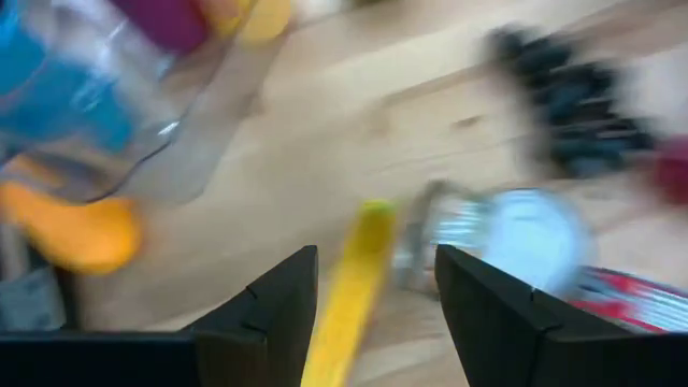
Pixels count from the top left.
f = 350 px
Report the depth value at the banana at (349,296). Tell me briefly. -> 26.9 centimeters, roughly.
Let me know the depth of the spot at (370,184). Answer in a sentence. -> I'd estimate 30.0 centimeters.
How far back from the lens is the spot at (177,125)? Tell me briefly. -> About 31.2 centimeters from the camera.
